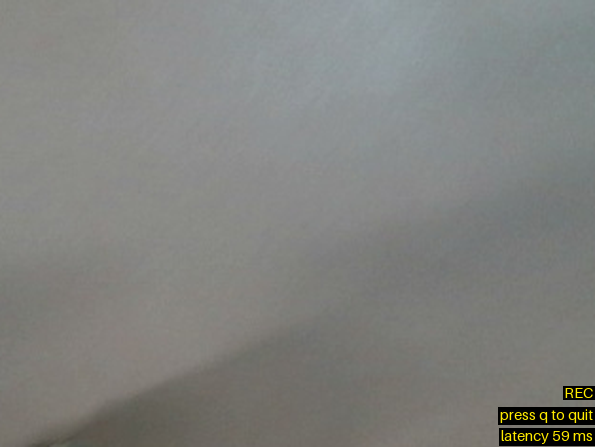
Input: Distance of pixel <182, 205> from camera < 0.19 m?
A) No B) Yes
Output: A
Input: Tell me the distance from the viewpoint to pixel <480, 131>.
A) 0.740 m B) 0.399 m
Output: B
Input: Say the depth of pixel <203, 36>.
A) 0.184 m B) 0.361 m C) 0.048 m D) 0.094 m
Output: B
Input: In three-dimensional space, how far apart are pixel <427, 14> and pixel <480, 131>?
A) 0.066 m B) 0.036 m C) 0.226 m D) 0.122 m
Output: A
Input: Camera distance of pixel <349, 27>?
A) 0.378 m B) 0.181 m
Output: A
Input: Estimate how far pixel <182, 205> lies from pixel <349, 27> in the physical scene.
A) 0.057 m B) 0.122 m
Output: B
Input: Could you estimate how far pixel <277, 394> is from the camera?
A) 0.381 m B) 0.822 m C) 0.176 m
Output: A
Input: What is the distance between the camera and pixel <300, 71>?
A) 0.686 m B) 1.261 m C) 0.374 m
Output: C
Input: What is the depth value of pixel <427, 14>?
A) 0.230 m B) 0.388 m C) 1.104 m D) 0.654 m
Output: B
